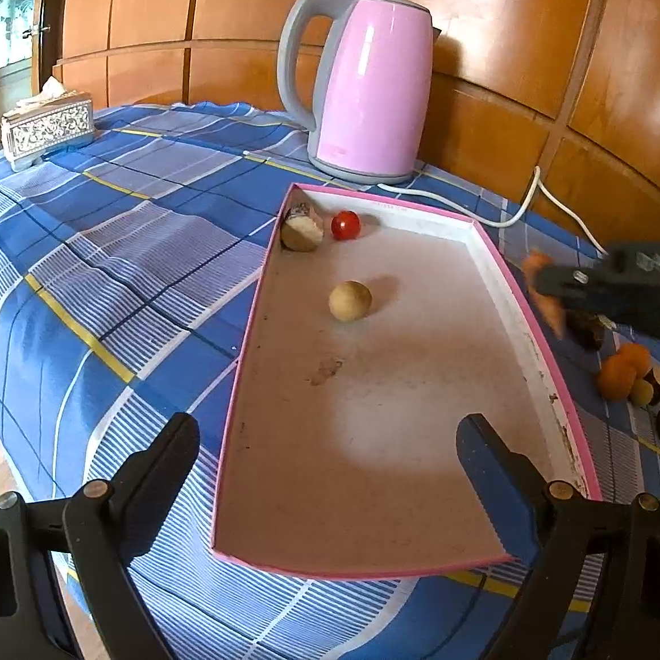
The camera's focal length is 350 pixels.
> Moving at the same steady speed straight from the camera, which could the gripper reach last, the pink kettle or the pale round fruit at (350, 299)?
the pink kettle
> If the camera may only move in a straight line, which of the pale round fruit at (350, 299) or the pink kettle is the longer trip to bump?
the pink kettle
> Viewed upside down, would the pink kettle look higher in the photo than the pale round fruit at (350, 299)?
no
